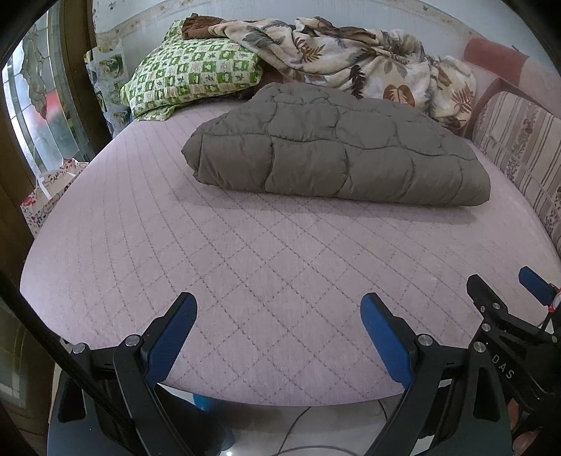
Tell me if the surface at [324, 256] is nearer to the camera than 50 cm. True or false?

True.

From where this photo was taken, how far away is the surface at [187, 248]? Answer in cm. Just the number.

25.2

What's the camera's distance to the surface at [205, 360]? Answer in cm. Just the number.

17.2

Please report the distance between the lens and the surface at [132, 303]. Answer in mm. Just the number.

201

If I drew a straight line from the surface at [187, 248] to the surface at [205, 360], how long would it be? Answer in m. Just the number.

0.137

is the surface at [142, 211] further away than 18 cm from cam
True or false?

True.

